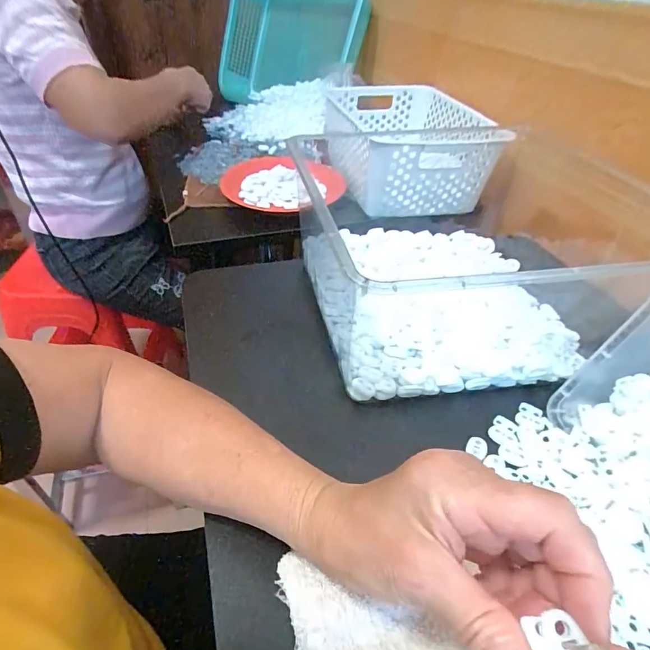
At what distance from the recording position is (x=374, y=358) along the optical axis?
39.3cm

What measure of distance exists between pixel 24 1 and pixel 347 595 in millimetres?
799

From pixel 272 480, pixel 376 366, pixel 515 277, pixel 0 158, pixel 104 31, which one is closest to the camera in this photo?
pixel 272 480

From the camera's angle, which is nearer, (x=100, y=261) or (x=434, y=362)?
(x=434, y=362)

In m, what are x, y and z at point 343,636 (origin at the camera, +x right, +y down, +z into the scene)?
(0.010, 0.177, 0.216)

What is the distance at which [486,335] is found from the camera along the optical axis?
420 mm

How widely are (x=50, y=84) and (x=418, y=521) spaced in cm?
74.5

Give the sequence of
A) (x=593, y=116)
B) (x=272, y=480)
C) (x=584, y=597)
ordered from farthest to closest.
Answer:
(x=593, y=116)
(x=272, y=480)
(x=584, y=597)

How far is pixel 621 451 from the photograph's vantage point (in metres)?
0.333

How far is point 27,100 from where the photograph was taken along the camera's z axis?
616mm

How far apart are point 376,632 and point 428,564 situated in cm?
10.0

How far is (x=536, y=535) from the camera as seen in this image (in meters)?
0.162

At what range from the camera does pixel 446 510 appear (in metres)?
0.170

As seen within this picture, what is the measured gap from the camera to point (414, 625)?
0.749 feet

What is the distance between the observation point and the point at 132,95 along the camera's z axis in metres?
0.623

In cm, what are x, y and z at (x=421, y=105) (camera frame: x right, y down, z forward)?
(17.0, -40.3, 83.6)

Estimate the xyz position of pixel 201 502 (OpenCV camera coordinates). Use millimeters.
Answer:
(-82, 117, 246)

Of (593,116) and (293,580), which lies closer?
(293,580)

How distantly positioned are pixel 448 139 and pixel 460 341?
0.307m

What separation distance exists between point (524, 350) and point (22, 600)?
429 mm

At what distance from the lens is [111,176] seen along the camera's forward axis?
790 mm

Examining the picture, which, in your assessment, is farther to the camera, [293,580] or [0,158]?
[0,158]

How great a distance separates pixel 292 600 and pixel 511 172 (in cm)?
62.3
